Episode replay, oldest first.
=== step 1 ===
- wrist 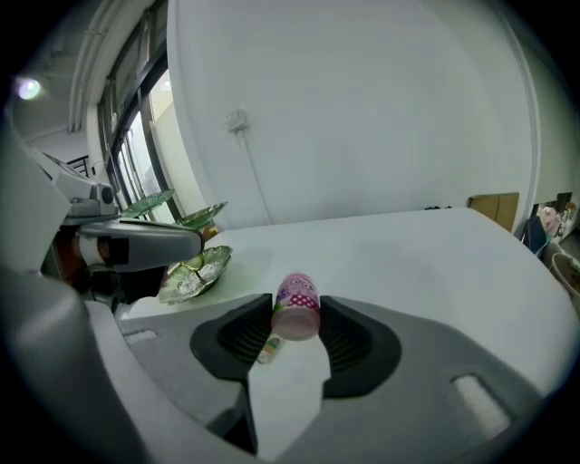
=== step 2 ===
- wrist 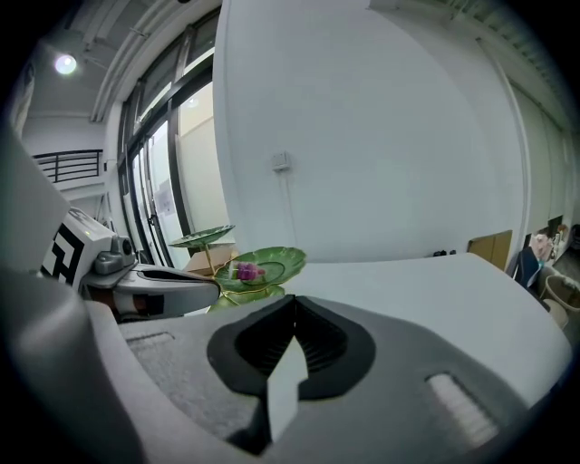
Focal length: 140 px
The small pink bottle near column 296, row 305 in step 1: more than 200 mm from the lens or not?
no
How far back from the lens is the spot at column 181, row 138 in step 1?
Estimated at 559 mm.
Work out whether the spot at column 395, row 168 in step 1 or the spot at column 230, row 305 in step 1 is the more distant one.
It's the spot at column 395, row 168 in step 1.
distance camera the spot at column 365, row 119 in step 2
The spot at column 365, row 119 in step 2 sits about 481 mm away.
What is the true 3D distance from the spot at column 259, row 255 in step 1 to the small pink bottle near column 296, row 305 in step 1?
About 323 mm, straight-line.
